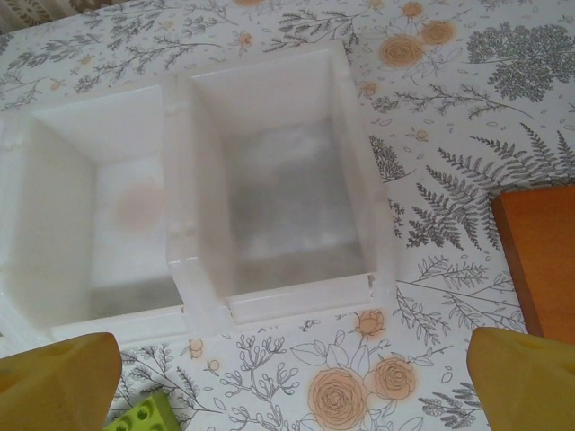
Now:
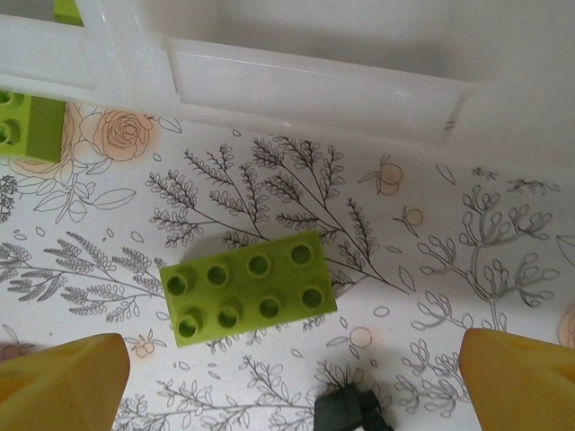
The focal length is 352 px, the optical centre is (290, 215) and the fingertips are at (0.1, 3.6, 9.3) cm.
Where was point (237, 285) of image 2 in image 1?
out of view
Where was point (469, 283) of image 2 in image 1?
[253, 393]
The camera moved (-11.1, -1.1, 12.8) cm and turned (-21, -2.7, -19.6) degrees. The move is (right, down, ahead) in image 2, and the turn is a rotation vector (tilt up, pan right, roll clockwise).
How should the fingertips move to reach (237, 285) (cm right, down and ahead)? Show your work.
In image 1: out of view, so can't triangulate
Estimated depth ≈ 13.1 cm
Right of the camera = (x - centre x) * depth / focal length = (237 - 290) * 13.1 / 352 = -2.0 cm
Down from the camera = (y - centre y) * depth / focal length = (285 - 215) * 13.1 / 352 = 2.6 cm
Offset = (right, down, depth) - fingertips = (-2.0, 2.6, 13.1) - (0.1, 3.6, 9.3) = (-2.1, -1.0, 3.8) cm
Between the fingers? no
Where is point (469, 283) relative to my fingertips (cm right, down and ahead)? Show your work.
In image 1: (253, 393)
Lens distortion: small
With the camera's turn undone = (253, 393) rotated by (21, 2.7, 19.6) degrees = (241, 235)
Shift in x = 241 - 469 = -228 px
Pixels from centre = 241 - 290 = -49 px
Depth = (focal length * move right - pixels from centre * move ahead) / shift = (352 * (-11.1) - (-49) * 12.8) / (-228) = (-3907.2 - (-627.2)) / (-228) = -3280 / (-228) = 14.4 cm
Right of the camera = (x - centre x) * depth / focal length = (469 - 290) * 14.4 / 352 = 7.3 cm
Down from the camera = (y - centre y) * depth / focal length = (283 - 215) * 14.4 / 352 = 2.8 cm
Offset = (right, down, depth) - fingertips = (7.3, 2.8, 14.4) - (0.1, 3.6, 9.3) = (7.2, -0.8, 5.1) cm
Between the fingers? no
